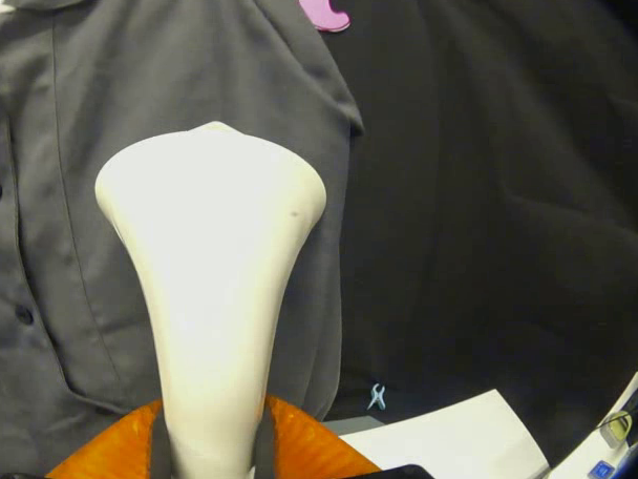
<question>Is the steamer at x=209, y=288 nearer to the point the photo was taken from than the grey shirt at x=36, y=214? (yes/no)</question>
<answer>Yes.</answer>
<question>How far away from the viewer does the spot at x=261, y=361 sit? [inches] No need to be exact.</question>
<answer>5</answer>
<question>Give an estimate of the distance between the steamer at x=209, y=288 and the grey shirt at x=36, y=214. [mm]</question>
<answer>143</answer>
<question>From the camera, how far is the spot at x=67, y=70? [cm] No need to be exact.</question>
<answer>14</answer>
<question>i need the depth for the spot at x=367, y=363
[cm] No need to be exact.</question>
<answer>131</answer>
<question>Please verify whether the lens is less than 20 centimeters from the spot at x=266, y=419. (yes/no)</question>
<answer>Yes.</answer>
